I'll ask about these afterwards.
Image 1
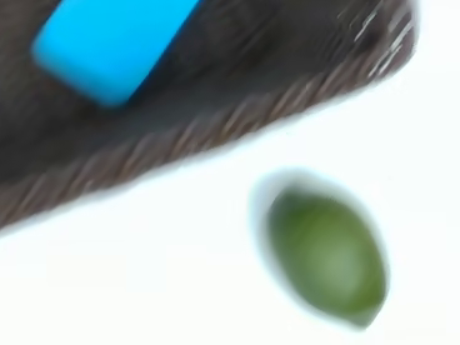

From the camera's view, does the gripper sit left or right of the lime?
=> left
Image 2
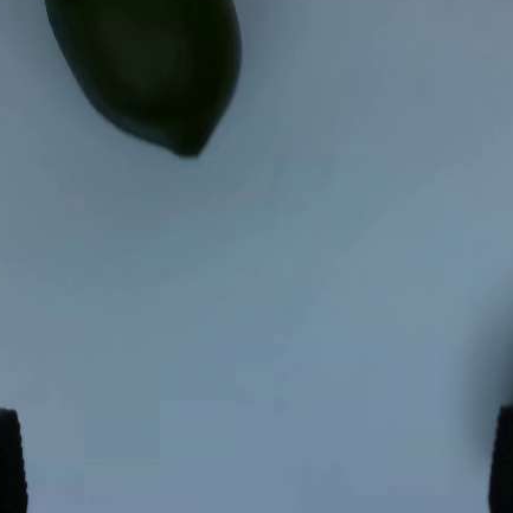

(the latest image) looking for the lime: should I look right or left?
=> left
